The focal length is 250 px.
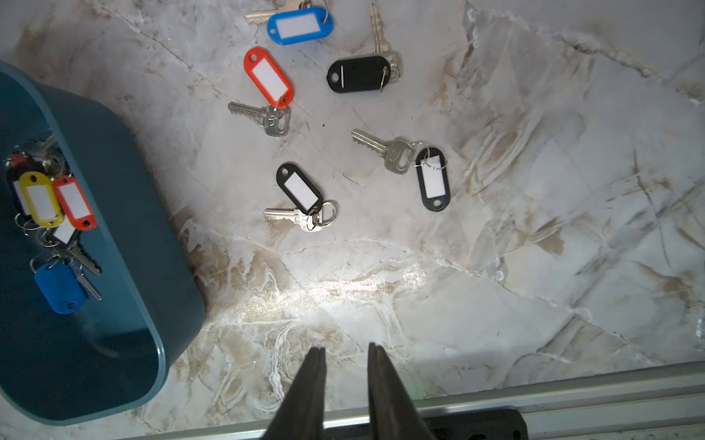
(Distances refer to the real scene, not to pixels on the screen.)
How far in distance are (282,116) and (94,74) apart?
0.170 m

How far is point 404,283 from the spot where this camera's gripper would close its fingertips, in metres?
0.135

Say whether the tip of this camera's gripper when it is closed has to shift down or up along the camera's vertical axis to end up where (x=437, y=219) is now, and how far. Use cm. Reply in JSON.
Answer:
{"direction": "up", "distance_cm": 5.0}

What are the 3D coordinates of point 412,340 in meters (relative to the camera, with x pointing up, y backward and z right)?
(-0.106, -0.230, 0.061)

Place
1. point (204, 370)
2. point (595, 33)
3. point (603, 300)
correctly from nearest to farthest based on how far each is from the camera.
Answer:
point (595, 33) → point (603, 300) → point (204, 370)

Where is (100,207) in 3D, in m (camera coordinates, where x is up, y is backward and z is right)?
(0.007, -0.163, -0.163)

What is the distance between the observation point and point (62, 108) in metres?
0.160

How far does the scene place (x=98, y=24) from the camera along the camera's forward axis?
205 millimetres

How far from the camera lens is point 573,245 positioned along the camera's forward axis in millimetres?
200

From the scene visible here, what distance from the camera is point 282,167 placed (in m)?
0.211

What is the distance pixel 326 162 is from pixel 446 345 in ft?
0.620

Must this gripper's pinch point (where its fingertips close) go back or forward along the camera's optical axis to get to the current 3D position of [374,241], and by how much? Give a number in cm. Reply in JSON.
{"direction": "forward", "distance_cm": 12.1}

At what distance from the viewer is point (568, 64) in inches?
7.00

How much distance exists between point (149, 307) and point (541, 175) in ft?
1.000

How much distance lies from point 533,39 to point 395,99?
0.103m

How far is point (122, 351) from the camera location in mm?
255

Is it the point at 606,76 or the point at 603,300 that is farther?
the point at 603,300

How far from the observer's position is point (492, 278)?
0.212 meters

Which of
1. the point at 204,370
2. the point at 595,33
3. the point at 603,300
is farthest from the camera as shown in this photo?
the point at 204,370

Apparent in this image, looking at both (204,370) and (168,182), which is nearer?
(168,182)

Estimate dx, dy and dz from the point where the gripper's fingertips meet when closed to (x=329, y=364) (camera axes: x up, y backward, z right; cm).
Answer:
(-8.3, -14.8, -1.9)

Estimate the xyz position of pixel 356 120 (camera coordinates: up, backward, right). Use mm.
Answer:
(74, -200, 7)

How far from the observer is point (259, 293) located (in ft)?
0.777

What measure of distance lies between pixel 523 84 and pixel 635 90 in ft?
0.252

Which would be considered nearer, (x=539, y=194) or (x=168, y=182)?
(x=539, y=194)

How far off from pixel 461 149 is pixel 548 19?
0.321 feet

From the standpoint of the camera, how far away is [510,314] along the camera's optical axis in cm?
21.6
